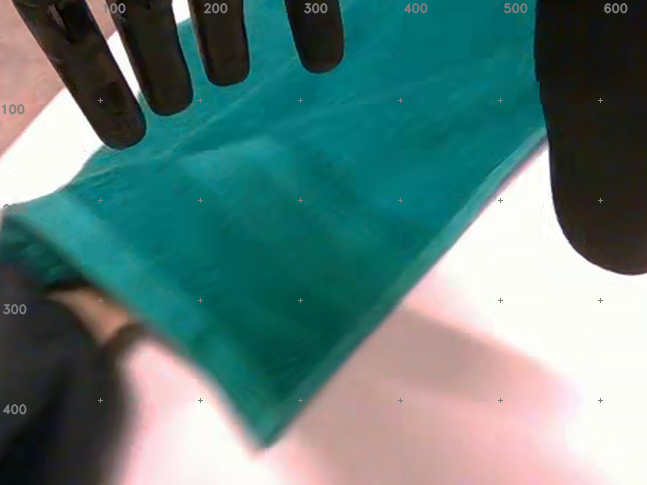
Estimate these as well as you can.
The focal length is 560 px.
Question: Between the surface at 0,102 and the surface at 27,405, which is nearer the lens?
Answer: the surface at 27,405

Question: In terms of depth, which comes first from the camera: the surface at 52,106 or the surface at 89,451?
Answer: the surface at 89,451

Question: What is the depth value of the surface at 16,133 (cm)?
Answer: around 61.3 centimeters

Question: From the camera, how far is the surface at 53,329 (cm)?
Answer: around 23.7 centimeters

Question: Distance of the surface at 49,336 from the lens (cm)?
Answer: around 23.3 centimeters

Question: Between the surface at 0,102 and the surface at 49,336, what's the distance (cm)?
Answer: around 47.2 centimeters

